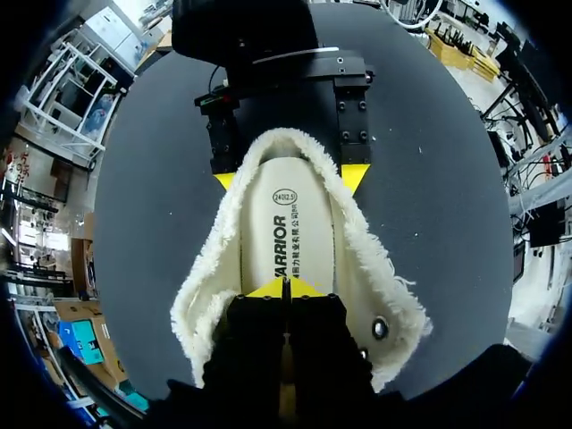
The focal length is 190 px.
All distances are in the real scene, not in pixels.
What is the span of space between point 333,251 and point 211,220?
11.5 centimetres

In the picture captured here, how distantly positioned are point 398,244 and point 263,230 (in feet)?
0.359

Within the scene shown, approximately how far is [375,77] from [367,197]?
0.154 m

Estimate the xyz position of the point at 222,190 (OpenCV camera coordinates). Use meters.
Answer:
(-0.062, -0.018, 0.172)

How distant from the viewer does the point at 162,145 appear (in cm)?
20.7

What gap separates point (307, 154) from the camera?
117 millimetres

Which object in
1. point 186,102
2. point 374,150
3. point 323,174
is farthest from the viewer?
point 186,102

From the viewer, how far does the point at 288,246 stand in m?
0.129

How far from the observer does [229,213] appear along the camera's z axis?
107 mm

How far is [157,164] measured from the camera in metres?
0.202

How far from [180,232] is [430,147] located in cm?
27.2

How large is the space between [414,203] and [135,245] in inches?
12.66

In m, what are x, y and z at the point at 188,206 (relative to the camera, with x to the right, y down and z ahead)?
(-0.104, -0.003, 0.178)

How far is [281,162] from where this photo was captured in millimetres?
134

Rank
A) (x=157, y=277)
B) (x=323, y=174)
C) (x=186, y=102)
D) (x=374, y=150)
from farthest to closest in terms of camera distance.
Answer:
(x=186, y=102) → (x=157, y=277) → (x=374, y=150) → (x=323, y=174)

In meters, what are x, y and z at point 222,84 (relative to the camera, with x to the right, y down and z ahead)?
(-0.052, -0.100, 0.121)

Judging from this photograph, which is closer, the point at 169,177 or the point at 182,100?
the point at 169,177

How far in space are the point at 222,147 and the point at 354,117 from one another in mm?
99

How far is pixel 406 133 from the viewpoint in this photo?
0.487 ft

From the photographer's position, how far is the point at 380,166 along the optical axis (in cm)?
14.9

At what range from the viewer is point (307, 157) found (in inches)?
4.66

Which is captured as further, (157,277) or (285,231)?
(157,277)

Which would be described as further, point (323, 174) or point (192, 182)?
point (192, 182)
